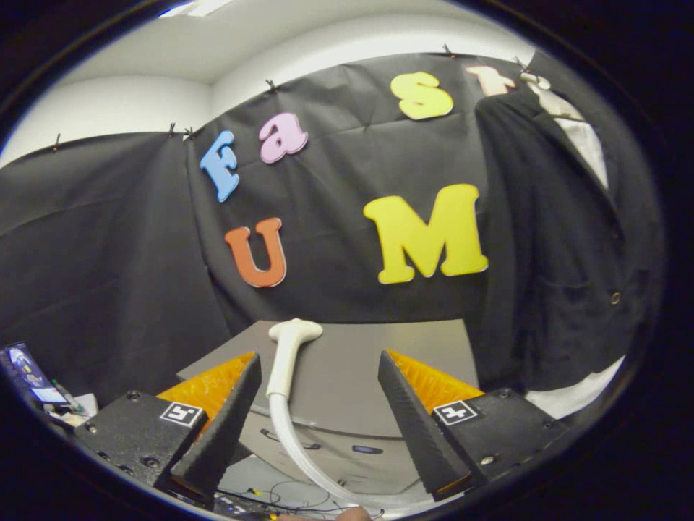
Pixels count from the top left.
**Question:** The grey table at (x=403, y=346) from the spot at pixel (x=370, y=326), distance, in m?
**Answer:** 0.101 m

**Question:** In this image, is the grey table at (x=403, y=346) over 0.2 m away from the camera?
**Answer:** Yes

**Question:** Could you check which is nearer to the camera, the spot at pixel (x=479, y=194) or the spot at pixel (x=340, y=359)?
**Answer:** The spot at pixel (x=340, y=359)

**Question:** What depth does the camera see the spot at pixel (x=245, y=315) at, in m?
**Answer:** 0.960 m

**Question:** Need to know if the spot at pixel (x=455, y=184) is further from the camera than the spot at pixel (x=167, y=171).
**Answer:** No

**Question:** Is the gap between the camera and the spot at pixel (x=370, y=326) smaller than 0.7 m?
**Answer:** Yes

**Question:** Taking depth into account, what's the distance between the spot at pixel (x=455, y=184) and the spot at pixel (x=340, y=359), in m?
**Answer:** 0.611 m

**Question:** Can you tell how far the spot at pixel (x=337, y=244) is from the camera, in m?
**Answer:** 0.783 m

